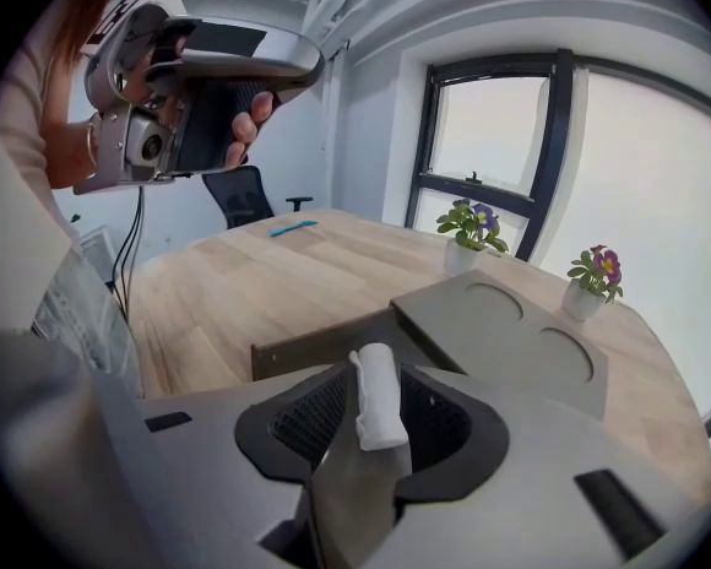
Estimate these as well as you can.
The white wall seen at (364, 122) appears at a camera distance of 114.5 centimeters.
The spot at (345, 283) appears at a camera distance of 30.2 centimeters.
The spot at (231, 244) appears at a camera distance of 42.3 centimeters.
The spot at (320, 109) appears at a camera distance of 137.0 centimeters.
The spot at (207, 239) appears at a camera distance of 45.2 centimeters.
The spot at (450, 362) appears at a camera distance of 13.5 centimeters.
